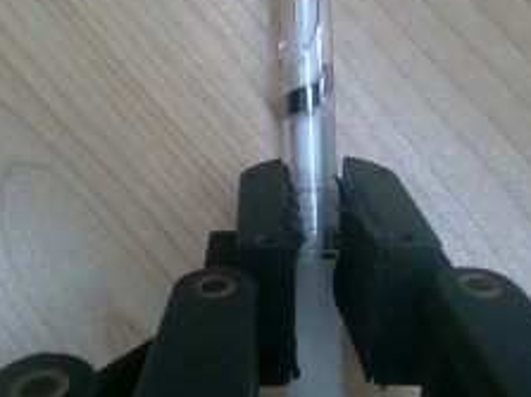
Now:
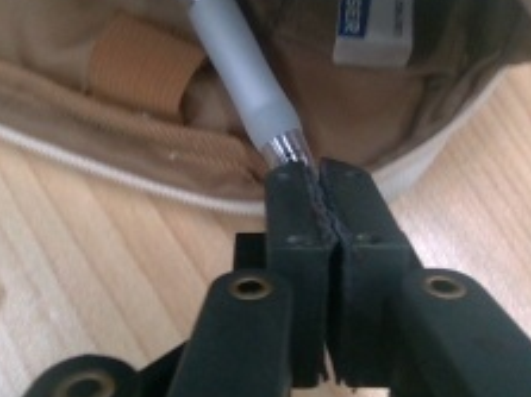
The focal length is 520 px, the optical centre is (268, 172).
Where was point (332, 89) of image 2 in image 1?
out of view
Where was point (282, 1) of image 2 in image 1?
out of view
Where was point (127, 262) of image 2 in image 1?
out of view
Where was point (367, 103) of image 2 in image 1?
out of view
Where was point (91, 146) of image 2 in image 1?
out of view
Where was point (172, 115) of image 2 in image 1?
out of view
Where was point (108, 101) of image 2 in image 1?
out of view
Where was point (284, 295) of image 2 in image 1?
on the gripper
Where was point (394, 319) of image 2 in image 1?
on the gripper
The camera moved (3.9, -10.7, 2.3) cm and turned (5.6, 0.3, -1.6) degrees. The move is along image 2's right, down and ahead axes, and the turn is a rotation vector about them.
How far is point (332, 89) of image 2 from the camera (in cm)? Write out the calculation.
Match in image 1: out of view, so can't triangulate
Estimated depth ≈ 12.8 cm
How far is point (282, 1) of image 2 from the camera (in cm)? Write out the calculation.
Match in image 1: out of view, so can't triangulate
Estimated depth ≈ 13.6 cm
